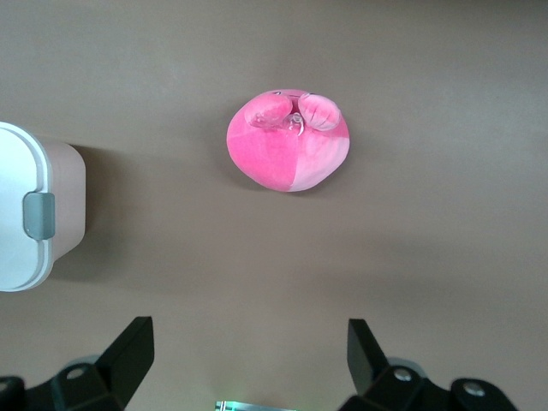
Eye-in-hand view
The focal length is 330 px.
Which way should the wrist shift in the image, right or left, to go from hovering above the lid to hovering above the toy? Right
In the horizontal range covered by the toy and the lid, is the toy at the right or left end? Right
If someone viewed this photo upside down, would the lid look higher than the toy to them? Yes
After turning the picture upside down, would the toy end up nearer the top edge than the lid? No
